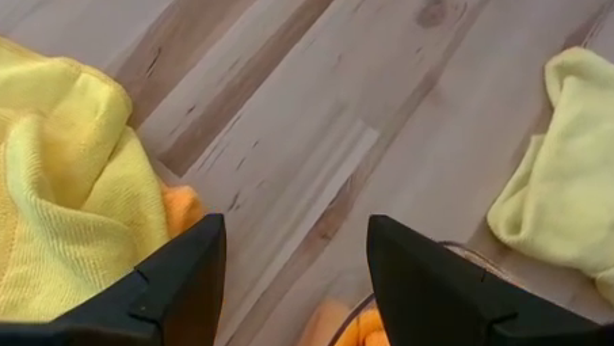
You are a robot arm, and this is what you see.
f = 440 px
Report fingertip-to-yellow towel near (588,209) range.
Approximately 273 millimeters.

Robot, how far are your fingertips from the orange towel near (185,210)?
Approximately 158 millimeters.

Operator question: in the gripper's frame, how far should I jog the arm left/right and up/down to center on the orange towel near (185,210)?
Left 56 millimeters, then down 60 millimeters.

